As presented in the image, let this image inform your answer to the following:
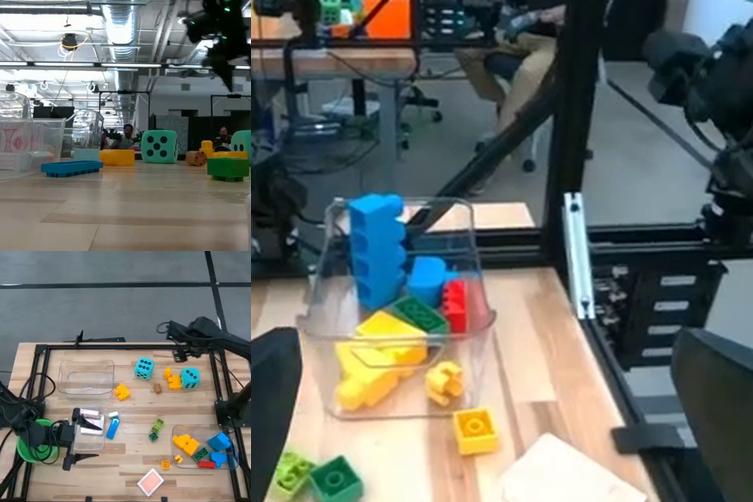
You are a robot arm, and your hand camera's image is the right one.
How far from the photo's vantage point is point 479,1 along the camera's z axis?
1.83 meters

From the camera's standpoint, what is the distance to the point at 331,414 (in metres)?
0.49

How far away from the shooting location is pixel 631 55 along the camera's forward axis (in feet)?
17.27

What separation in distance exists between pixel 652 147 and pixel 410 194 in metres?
1.70

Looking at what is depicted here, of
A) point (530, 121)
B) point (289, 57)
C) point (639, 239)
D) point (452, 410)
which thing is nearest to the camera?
point (452, 410)

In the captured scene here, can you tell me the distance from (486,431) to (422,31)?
173.8 cm

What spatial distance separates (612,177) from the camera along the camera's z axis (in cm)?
316.0

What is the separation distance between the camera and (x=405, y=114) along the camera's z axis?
3.69 m

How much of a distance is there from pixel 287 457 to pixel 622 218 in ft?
8.08

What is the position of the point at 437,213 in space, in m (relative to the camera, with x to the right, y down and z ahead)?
(-0.080, -0.046, 0.671)

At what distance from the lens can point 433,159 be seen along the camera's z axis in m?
3.13

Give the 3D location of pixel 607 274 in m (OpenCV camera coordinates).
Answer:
(0.143, 0.033, 0.780)

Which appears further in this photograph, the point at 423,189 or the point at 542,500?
the point at 423,189

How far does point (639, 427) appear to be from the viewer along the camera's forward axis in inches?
19.98

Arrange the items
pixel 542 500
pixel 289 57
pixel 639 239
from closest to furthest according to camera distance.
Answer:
pixel 542 500 < pixel 639 239 < pixel 289 57

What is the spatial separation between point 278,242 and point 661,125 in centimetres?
344.1

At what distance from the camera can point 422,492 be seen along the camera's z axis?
0.44 metres

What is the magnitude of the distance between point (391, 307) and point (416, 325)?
0.251 feet

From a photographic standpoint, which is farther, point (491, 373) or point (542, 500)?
point (491, 373)

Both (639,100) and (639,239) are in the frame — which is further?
(639,100)

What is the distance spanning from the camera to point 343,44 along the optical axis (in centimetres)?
184.4

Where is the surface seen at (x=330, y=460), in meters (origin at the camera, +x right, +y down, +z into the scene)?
(-0.138, 0.169, 0.428)

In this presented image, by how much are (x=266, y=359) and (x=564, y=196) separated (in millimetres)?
613
